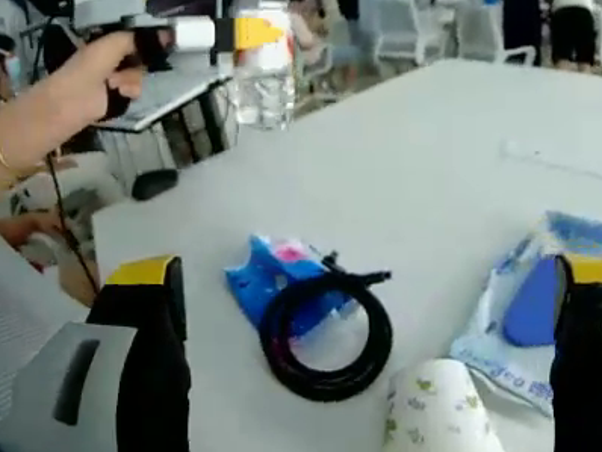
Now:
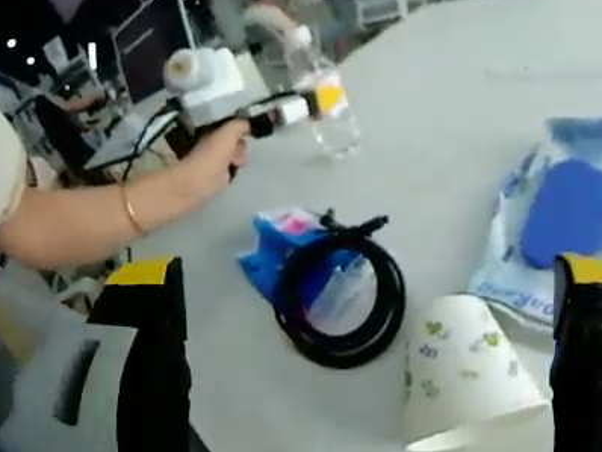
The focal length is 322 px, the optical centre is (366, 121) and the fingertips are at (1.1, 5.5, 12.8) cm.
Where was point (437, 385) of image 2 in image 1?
[422, 434]
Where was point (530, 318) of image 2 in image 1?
[501, 387]
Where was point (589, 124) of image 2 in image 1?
[585, 224]
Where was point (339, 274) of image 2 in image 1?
[333, 316]
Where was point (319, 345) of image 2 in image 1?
[301, 377]
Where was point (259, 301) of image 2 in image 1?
[243, 321]
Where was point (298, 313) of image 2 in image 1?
[284, 343]
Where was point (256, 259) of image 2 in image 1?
[246, 276]
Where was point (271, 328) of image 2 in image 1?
[254, 352]
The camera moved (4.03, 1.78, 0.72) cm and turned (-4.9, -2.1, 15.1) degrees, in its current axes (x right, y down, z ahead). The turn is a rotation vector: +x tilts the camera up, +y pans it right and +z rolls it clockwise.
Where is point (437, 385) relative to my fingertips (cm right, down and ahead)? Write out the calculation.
Same point in image 1: (422, 434)
Lens distortion: too large to triangulate
Depth ≈ 10.4 cm
Right of the camera ≈ 3.1 cm
Down from the camera ≈ 11.8 cm
Offset = (right, down, depth) − fingertips = (3.1, 11.8, 10.4) − (1.1, 5.5, 12.8) = (2.0, 6.3, -2.4) cm
If I closed now, would that point be between the fingertips? no
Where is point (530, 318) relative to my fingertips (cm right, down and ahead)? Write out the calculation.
Same point in image 1: (501, 387)
Lens distortion: too large to triangulate
Depth ≈ 14.7 cm
Right of the camera ≈ 9.8 cm
Down from the camera ≈ 11.8 cm
Offset = (right, down, depth) − fingertips = (9.8, 11.8, 14.7) − (1.1, 5.5, 12.8) = (8.7, 6.3, 1.9) cm
If I closed now, would that point be between the fingertips? no
